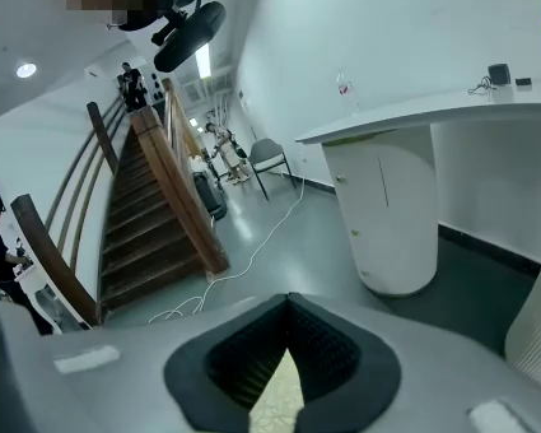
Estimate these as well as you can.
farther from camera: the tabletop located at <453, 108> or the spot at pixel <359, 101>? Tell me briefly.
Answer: The spot at pixel <359, 101>.
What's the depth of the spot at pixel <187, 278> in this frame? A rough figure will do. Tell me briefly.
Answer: It's roughly 162 cm from the lens.
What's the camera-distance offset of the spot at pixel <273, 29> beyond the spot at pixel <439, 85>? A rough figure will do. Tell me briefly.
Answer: Around 85 cm, I think.
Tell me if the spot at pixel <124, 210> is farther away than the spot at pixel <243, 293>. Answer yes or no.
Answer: Yes.
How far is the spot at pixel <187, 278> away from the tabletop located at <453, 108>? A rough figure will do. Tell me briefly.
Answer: roughly 188 cm
